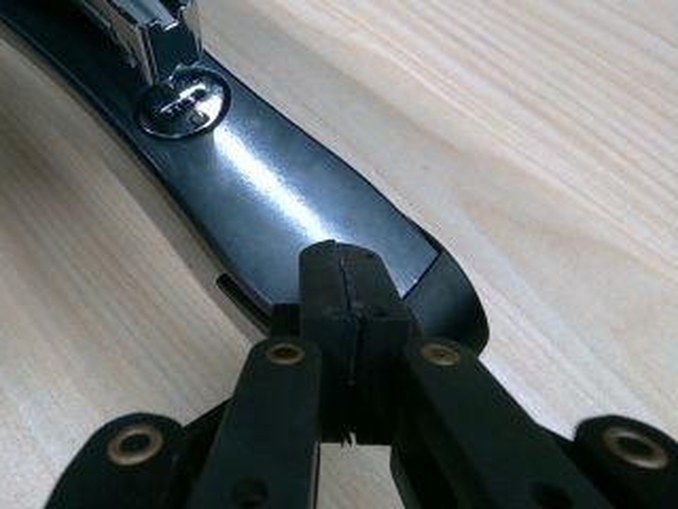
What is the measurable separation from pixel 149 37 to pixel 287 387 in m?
0.090

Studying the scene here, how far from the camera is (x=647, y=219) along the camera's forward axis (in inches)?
6.29

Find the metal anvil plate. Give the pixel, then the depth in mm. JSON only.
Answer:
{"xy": [185, 109], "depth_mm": 130}

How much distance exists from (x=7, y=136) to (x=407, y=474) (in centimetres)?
14.9

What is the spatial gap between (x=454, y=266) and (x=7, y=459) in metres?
0.120

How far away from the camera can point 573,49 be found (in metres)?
0.189

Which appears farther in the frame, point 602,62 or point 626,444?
point 602,62

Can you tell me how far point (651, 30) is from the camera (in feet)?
0.656

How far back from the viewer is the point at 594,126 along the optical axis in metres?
0.173

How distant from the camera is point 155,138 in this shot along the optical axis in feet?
0.415

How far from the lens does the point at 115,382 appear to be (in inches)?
4.41

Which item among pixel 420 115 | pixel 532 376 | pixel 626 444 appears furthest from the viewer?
pixel 420 115

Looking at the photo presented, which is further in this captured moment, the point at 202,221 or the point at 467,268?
the point at 467,268

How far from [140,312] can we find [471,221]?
0.102 meters

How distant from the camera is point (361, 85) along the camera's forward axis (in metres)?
0.165

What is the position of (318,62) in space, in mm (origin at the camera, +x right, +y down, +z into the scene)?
(-8, -70, 167)

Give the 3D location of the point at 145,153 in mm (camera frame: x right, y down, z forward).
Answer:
(-55, -29, 126)

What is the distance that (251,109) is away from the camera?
134 millimetres
